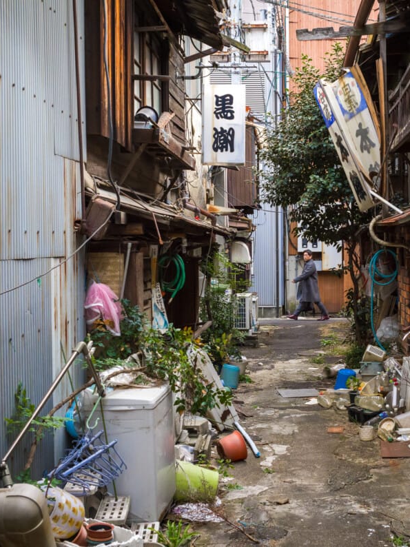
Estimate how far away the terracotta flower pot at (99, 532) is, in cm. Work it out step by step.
Edges: (87, 533), (113, 533)
Physical size ≈ 20.3 cm
Apparent size = 113 − 87 = 26 px
Focal length ≈ 630 px
Depth = focal length × physical size / apparent size = 630 × 20.3 / 26 = 491.9 cm
